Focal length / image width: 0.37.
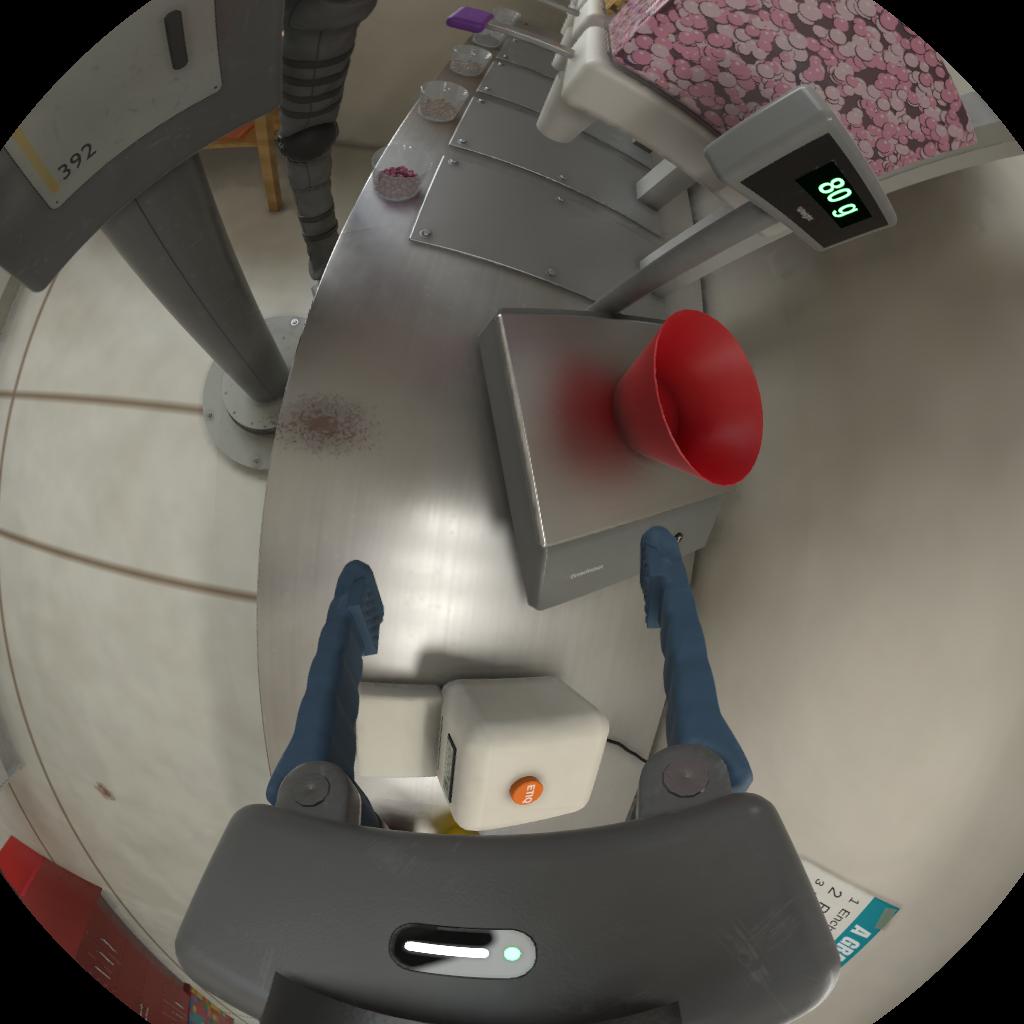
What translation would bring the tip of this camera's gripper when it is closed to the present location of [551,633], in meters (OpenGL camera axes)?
(0.054, -0.129, -0.299)

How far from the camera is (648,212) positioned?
53.4cm

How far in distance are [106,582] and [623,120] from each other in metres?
1.807

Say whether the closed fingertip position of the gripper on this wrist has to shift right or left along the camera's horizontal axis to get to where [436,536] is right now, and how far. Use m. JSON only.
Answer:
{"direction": "left", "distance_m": 0.081}

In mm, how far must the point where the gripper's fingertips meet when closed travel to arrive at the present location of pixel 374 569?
262

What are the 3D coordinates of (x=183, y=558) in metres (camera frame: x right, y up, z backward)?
(-1.126, -0.159, -0.943)

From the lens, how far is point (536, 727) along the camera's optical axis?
324 millimetres

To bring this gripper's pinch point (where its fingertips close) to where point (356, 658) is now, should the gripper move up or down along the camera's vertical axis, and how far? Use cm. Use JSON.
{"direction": "down", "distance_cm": 2.5}

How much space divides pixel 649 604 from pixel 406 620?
329 millimetres

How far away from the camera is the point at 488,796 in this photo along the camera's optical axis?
0.968 ft

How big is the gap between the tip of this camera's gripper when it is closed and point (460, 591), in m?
0.266

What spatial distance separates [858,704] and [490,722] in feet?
1.444

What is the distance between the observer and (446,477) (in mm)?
417

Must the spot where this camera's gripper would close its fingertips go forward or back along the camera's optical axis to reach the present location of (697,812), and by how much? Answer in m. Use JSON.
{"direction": "back", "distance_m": 0.134}

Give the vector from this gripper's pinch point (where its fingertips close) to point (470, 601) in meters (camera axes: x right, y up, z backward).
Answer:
(-0.046, -0.075, -0.257)

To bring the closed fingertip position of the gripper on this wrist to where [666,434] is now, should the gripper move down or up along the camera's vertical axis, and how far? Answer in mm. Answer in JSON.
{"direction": "up", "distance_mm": 91}

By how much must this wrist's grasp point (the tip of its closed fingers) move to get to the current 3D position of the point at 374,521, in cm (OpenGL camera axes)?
(-14.5, 1.9, -21.4)

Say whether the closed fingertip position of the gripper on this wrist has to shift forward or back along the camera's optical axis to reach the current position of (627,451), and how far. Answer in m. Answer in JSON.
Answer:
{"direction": "forward", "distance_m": 0.208}

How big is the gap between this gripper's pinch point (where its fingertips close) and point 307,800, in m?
0.131

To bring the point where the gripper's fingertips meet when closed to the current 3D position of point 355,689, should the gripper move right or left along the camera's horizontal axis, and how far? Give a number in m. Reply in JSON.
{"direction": "left", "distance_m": 0.051}
